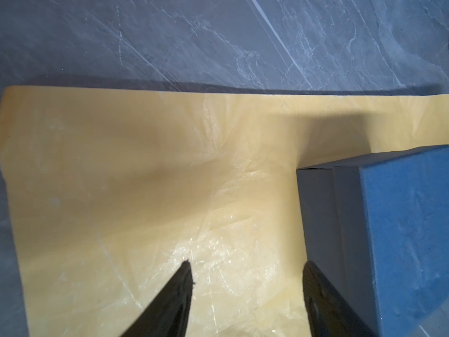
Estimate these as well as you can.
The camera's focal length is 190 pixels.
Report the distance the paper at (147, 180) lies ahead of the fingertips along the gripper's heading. 6.1 centimeters
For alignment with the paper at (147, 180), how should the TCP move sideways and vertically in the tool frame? left: 7.8 centimeters / up: 1.3 centimeters
